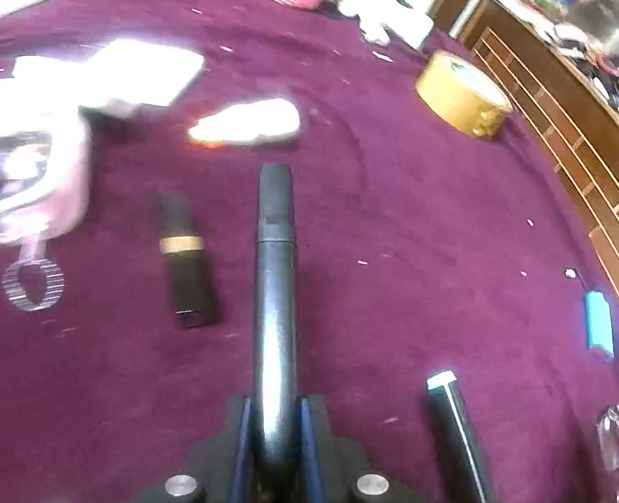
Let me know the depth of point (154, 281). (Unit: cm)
Around 19.7 cm

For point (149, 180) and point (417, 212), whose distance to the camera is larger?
Point (417, 212)

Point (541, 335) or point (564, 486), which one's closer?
Point (564, 486)

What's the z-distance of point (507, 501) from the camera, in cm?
Around 19.4 cm

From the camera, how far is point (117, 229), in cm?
Around 20.6 cm

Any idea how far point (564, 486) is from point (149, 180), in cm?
Around 35.7 cm

